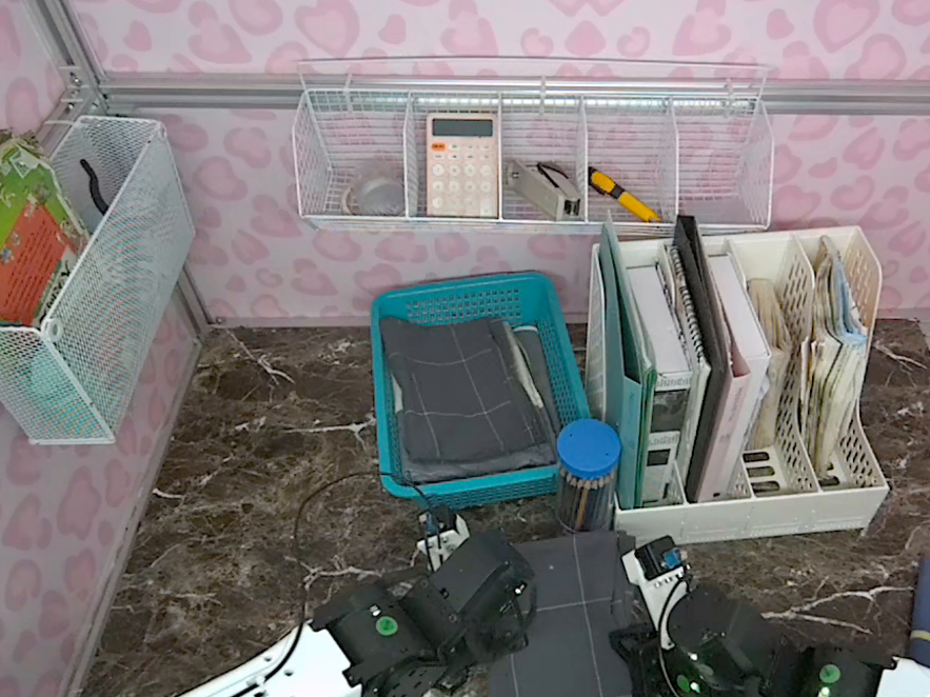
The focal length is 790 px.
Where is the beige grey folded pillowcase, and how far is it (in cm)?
(528, 344), 115.6 cm
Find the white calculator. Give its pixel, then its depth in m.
(462, 152), 0.964 m
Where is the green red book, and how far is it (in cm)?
(14, 236), 74.8 cm
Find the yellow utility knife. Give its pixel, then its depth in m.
(606, 184), 1.007 m
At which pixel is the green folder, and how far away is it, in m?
(635, 383), 0.750 m
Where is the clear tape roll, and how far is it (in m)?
(382, 198), 0.998 m
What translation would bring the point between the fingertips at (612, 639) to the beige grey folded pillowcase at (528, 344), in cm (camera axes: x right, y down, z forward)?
-8.9, -31.8, 35.6
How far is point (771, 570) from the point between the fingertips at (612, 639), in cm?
26.8
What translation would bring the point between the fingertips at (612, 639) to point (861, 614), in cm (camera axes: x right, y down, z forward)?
30.4, 1.1, 12.5
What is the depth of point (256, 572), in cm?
96.5
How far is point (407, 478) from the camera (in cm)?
97.7
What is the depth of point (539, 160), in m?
1.031
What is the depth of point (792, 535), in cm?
98.6
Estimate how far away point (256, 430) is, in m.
1.111
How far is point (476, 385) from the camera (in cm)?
107.8
